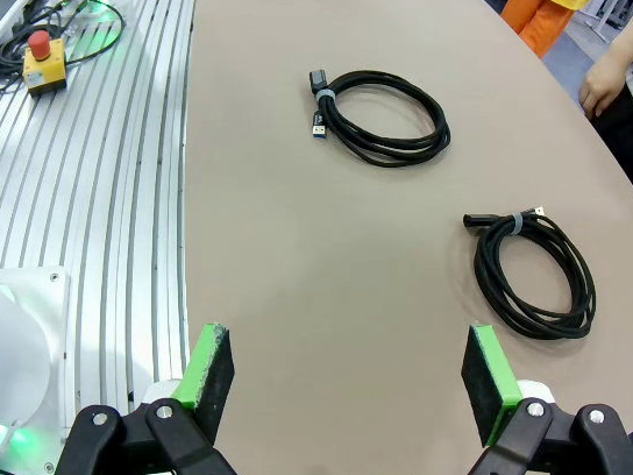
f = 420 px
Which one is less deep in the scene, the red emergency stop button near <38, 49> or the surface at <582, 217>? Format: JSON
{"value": "surface at <582, 217>"}
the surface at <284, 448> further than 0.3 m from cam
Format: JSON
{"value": false}
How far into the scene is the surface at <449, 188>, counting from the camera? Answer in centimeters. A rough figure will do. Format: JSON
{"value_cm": 41}
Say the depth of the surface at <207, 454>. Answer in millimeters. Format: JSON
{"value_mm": 80}
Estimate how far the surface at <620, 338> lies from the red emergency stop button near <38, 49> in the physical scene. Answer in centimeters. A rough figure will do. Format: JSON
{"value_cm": 89}
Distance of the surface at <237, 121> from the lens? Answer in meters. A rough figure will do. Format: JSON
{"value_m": 0.41}
